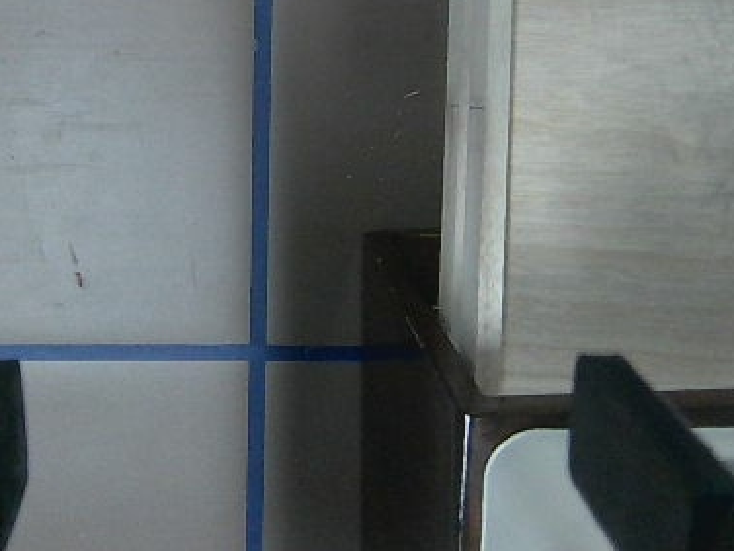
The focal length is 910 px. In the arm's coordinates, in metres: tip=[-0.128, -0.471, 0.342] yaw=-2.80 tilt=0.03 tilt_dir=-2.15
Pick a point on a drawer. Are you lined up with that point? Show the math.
Drawer: pixel (656, 110)
Where the gripper would land: (255, 95)
Gap right in the image ≈ 0.164 m
Gap up in the image ≈ 0.007 m
Image right, in the arm's axes = (cos(yaw), sin(yaw)) = (cos(-2.80), sin(-2.80)) = (-0.942, -0.335)
Image up, in the arm's axes = (-sin(yaw), cos(yaw)) = (0.335, -0.942)
Move = gap right × image right + gap up × image up = 0.164 × (-0.942, -0.335) + 0.007 × (0.335, -0.942) = (-0.152, -0.062) m
Target = tip + move = (-0.128, -0.471) + (-0.152, -0.062) = (-0.280, -0.533) m
Length of the move = √((-0.152)² + (-0.062)²) = 0.164 m
Lined up (within 0.02 m)? 0.164 ≥ 0.02, so no
